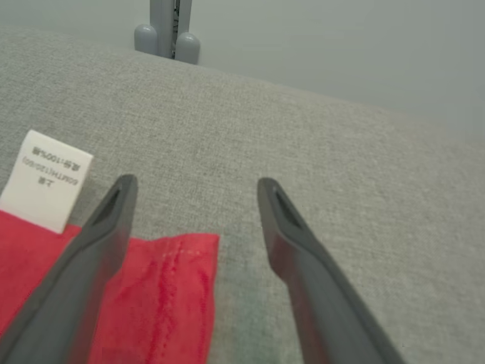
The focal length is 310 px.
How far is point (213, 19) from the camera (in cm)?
46.3
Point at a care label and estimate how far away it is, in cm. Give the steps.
Pixel: (46, 179)
Endpoints: (28, 221), (61, 142)
Size in the image = √((61 - 28)² + (221 - 142)²) = 86 px
Actual size ≈ 3.1 cm
Distance = focal length · actual size / size in the image = 310 · 3.1 / 86 = 11.2 cm
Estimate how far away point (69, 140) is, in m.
0.150
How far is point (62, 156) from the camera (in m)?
0.108
